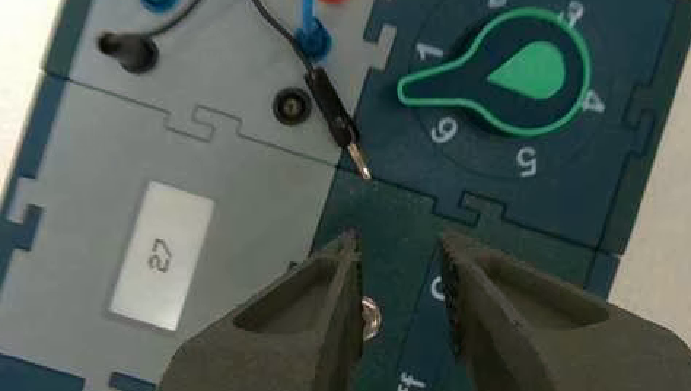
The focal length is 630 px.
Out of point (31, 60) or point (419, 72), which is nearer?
point (419, 72)

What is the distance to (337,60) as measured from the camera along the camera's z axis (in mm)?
222

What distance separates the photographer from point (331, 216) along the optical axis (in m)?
0.227

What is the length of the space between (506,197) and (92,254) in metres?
0.149

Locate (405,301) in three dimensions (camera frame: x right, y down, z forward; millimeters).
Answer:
(22, 38, 231)

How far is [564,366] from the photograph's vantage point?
0.079 metres

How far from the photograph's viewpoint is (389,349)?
0.232m

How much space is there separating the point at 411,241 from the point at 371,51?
0.069 m

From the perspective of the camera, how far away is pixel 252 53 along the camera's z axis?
221 millimetres

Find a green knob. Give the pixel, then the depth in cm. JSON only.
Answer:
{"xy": [516, 73], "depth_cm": 20.3}

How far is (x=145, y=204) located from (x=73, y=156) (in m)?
0.030

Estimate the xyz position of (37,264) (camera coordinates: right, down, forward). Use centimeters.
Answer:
(-10.9, 2.4, 22.7)

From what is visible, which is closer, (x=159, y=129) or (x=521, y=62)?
(x=521, y=62)

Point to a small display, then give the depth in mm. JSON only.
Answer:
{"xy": [162, 256], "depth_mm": 228}

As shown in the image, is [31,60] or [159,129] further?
[31,60]

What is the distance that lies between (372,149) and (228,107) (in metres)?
0.053

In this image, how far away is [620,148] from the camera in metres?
0.227

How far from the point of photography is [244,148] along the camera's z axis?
8.84 inches

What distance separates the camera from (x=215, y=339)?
0.292ft
